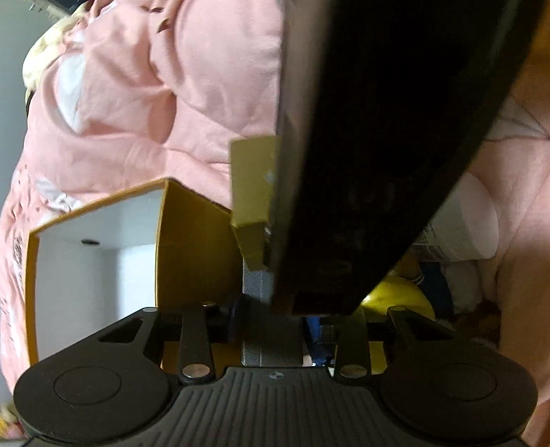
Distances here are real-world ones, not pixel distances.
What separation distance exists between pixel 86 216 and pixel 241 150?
134 mm

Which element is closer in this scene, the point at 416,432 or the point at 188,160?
the point at 416,432

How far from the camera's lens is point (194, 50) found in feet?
0.493

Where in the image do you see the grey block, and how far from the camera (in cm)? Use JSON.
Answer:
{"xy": [270, 334], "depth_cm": 12.9}

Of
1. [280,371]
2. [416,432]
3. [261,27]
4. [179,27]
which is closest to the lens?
[416,432]

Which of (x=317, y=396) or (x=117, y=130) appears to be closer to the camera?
(x=317, y=396)

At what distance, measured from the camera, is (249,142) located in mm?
130

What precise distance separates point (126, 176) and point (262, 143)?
0.212 metres

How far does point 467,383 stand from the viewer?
0.140ft

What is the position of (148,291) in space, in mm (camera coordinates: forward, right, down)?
(253, -134, 72)

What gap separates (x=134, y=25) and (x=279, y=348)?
0.289 meters

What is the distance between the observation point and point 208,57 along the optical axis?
14.8 cm

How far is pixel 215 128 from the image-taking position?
201mm

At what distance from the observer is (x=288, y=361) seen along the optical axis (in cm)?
12.4

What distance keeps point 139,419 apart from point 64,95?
33.9 centimetres

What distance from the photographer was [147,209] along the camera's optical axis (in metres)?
0.163

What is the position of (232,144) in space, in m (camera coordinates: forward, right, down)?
(0.134, -0.022, -0.041)

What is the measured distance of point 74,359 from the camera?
0.165 feet
